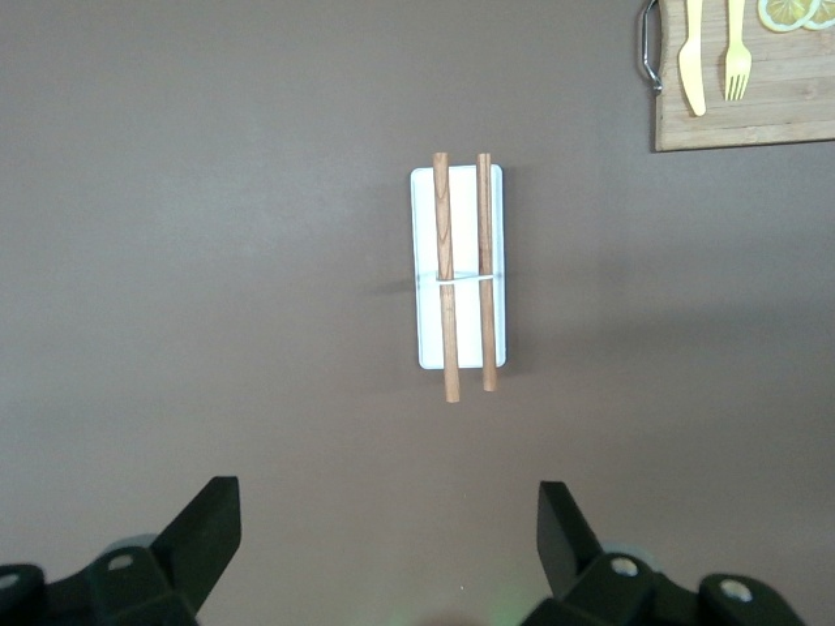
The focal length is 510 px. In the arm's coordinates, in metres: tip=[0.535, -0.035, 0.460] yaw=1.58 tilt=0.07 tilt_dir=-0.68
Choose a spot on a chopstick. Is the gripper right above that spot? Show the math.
Chopstick: pixel (439, 159)
Spot straight below the gripper: (430, 316)
Gap right in the picture ≈ 0.015 m
Gap up in the picture ≈ 0.165 m
Picture right, in the arm's axes = (cos(yaw), sin(yaw)) = (cos(1.58), sin(1.58)) = (-0.009, 1.000)
Picture up, in the arm's axes = (-sin(yaw), cos(yaw)) = (-1.000, -0.009)
Move = gap right · picture right + gap up · picture up = 0.015 · (-0.009, 1.000) + 0.165 · (-1.000, -0.009) = (-0.165, 0.014) m
Target = tip + move = (0.535, -0.035) + (-0.165, 0.014) = (0.370, -0.021) m
Distance to move = √((-0.165)² + 0.014²) = 0.166 m
Lined up (within 0.02 m)? 0.166 ≥ 0.02, so no
